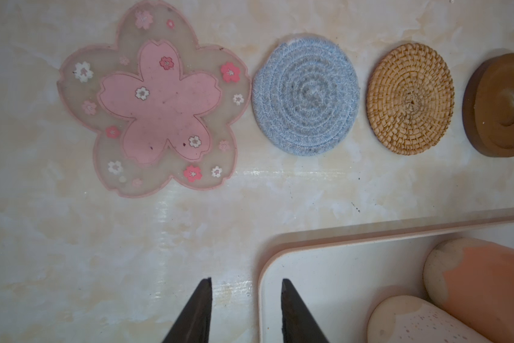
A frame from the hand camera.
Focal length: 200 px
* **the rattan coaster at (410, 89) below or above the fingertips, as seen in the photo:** above
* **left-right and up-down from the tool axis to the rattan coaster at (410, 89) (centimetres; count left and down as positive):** -17, -6
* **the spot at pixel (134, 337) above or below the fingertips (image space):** below
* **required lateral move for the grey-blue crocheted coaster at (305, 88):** right
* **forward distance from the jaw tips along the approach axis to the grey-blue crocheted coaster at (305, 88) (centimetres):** 14
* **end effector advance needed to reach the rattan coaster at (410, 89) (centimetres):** 17
